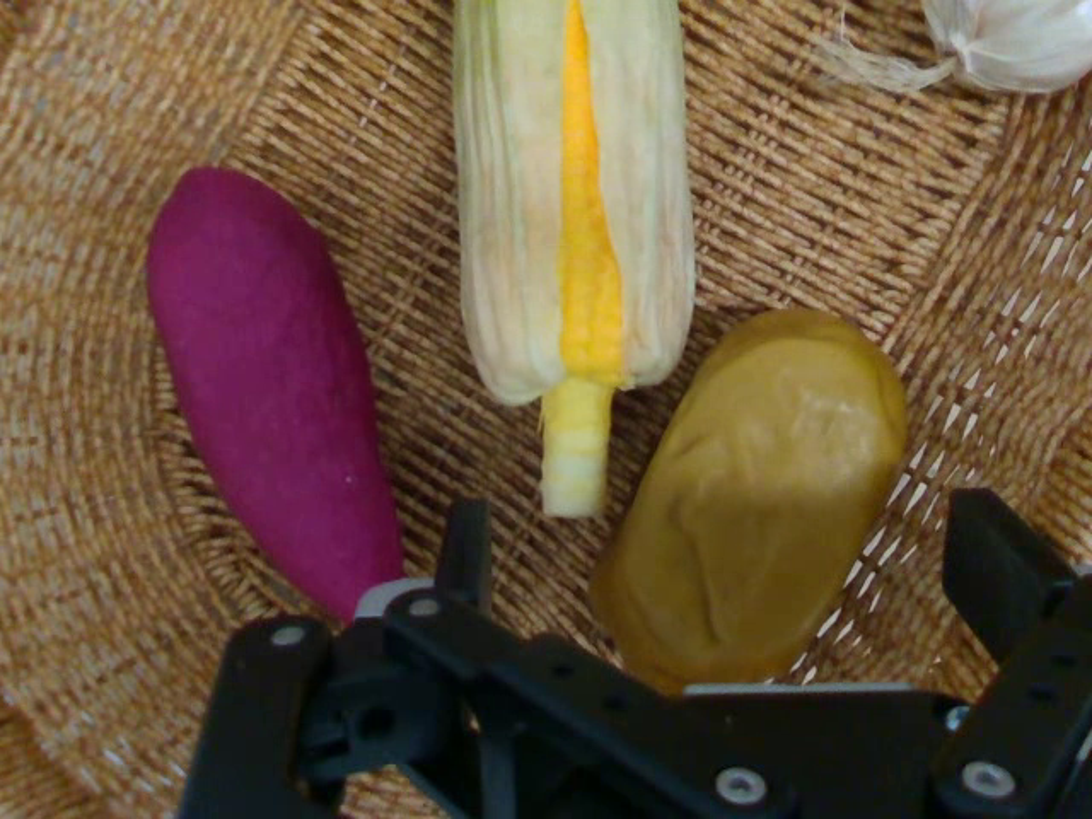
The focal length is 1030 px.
Going straight to the garlic bulb from the purple sweet potato at (x=275, y=393), does the wrist move toward the image's left or right side?

right

Suppose the robot spins its wrist half a turn around the camera's viewing axis. Would the yellow-brown potato at (x=768, y=495) then appear right or left of the corn cob?

left

From the camera's view, would pushing the yellow-brown potato at (x=768, y=495) on its right side make it slide toward the corn cob?

yes

Swiping on a touchscreen showing this image from the purple sweet potato at (x=275, y=393) straight over to the garlic bulb, would the swipe go right or left?

right

In image coordinates where y increases downward, which object has the smaller y value: the corn cob or the purple sweet potato at (x=275, y=393)?

the corn cob

